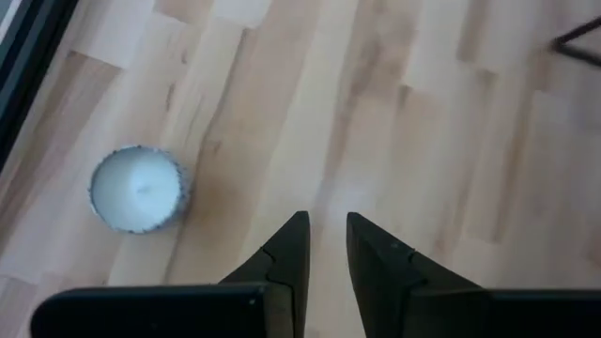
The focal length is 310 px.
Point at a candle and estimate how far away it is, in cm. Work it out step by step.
Pixel: (138, 186)
Opposite edges: (91, 204), (184, 173)
Size in the image = √((184 − 91)² + (204 − 173)²) = 98 px
Actual size ≈ 6.2 cm
Distance from the camera = focal length × actual size / size in the image = 310 × 6.2 / 98 = 19.6 cm
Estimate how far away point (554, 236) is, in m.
0.28
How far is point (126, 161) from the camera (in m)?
0.20
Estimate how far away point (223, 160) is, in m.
0.24
